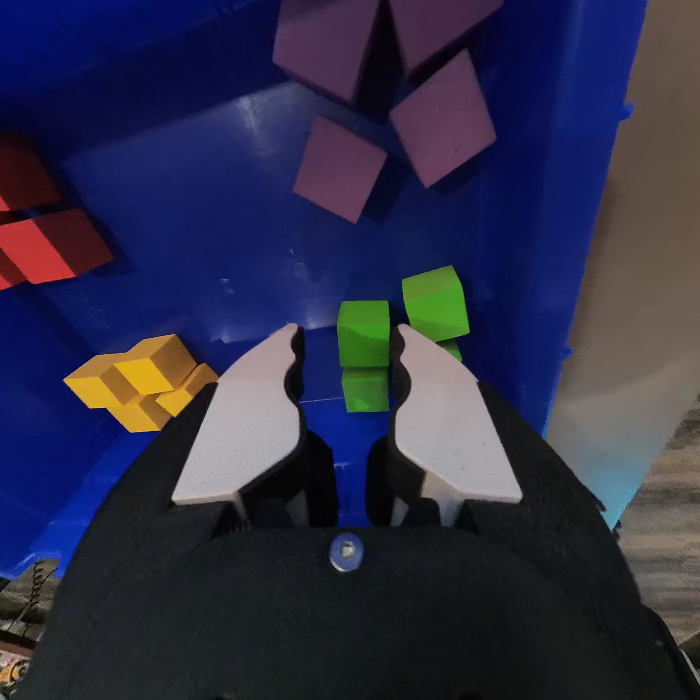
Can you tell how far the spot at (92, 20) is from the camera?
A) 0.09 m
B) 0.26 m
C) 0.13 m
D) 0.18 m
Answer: A) 0.09 m
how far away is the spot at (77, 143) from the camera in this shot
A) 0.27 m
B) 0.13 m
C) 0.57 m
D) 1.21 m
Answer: B) 0.13 m
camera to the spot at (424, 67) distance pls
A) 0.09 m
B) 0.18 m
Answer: A) 0.09 m
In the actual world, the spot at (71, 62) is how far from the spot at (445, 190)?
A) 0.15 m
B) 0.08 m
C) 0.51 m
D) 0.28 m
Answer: A) 0.15 m
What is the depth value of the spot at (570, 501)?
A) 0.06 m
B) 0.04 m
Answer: A) 0.06 m
